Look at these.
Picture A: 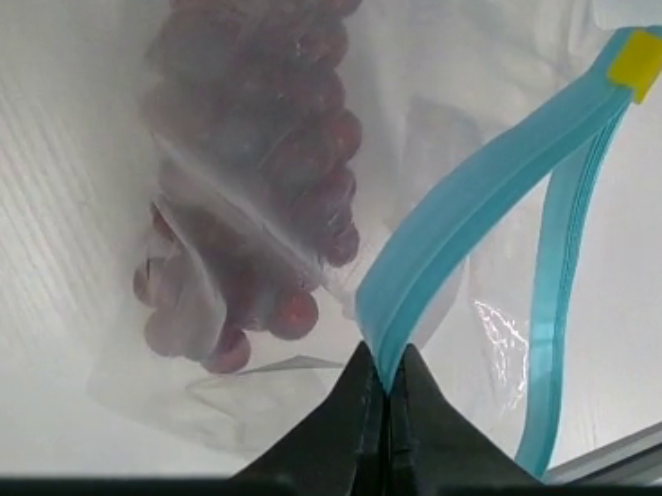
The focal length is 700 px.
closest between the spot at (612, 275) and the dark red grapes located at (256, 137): dark red grapes located at (256, 137)
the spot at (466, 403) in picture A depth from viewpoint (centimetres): 36.5
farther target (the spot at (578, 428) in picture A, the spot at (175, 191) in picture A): spot at (578, 428) in picture A
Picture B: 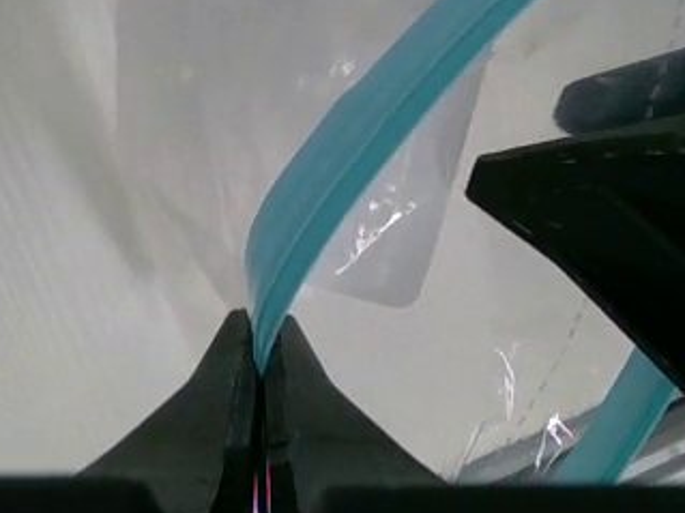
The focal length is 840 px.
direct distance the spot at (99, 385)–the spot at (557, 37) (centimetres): 23.2
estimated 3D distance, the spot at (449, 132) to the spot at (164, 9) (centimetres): 12.4
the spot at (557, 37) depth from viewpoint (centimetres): 35.0
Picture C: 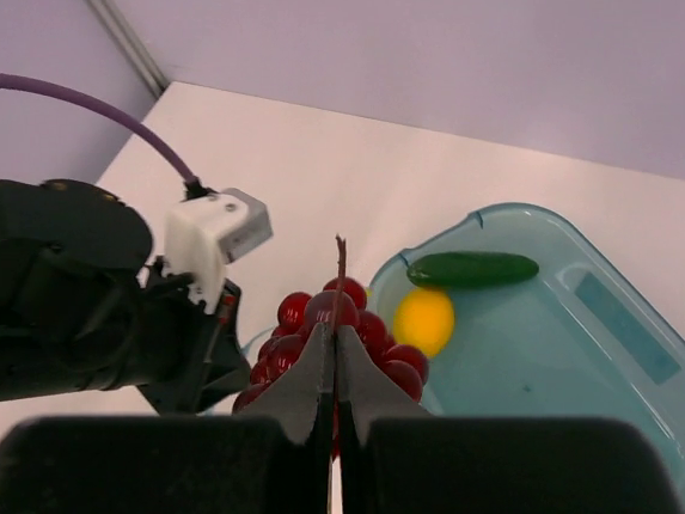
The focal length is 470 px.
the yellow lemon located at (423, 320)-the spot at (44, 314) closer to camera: spot at (44, 314)
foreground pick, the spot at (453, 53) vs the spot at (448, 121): spot at (453, 53)
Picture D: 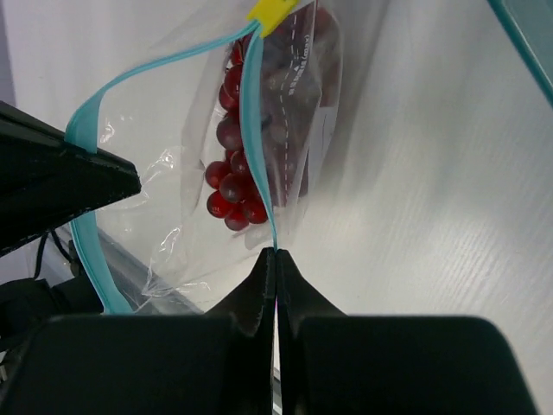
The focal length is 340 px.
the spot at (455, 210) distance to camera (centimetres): 20.4
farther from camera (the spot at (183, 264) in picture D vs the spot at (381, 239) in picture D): spot at (183, 264) in picture D
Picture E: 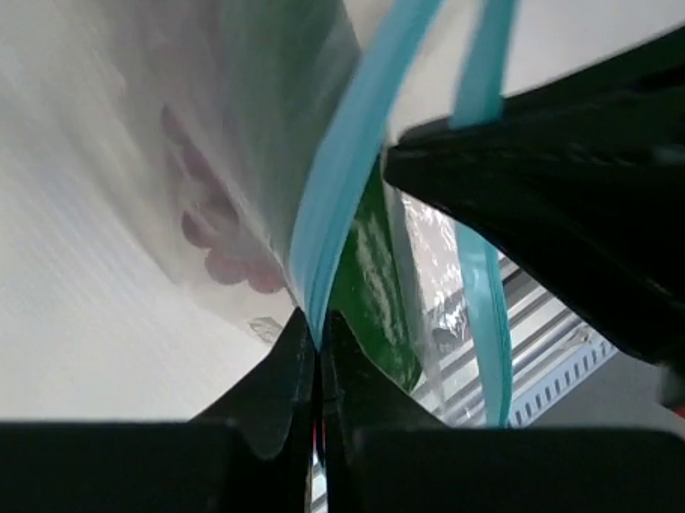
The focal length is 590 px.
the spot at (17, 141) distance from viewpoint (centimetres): 24.1
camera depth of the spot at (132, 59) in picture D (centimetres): 34.0
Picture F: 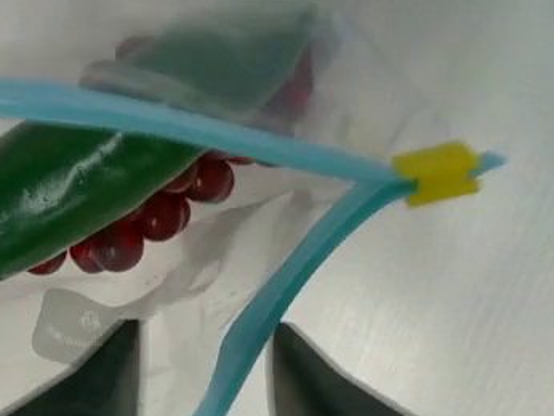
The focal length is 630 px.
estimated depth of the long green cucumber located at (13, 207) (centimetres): 15.2
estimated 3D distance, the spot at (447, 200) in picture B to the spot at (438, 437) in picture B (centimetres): 11.5
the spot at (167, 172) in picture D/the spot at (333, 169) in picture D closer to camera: spot at (333, 169) in picture D
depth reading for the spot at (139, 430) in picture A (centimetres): 33.4
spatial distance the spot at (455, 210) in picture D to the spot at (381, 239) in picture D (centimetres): 5.3
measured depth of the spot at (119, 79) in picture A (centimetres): 28.2
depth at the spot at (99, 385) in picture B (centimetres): 32.0
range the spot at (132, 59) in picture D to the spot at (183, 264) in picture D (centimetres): 22.3
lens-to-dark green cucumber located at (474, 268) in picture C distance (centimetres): 52.2
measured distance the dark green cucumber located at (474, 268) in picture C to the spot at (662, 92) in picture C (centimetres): 27.7
